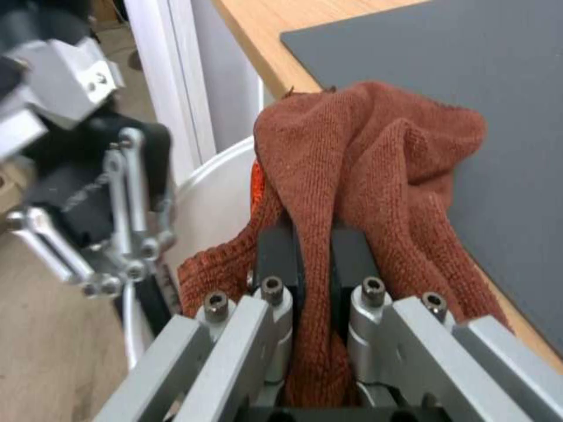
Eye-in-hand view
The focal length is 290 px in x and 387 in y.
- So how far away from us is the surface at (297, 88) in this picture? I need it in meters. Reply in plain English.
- The surface at (297, 88) appears at a camera distance of 0.255 meters.
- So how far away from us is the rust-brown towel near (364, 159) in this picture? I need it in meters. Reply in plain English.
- The rust-brown towel near (364, 159) appears at a camera distance of 0.140 meters.
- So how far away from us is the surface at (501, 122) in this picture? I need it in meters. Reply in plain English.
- The surface at (501, 122) appears at a camera distance of 0.208 meters.
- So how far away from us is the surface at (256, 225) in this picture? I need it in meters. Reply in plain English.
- The surface at (256, 225) appears at a camera distance of 0.138 meters.
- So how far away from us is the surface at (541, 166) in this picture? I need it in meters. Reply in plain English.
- The surface at (541, 166) appears at a camera distance of 0.178 meters.
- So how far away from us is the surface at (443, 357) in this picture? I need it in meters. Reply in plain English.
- The surface at (443, 357) appears at a camera distance of 0.065 meters.
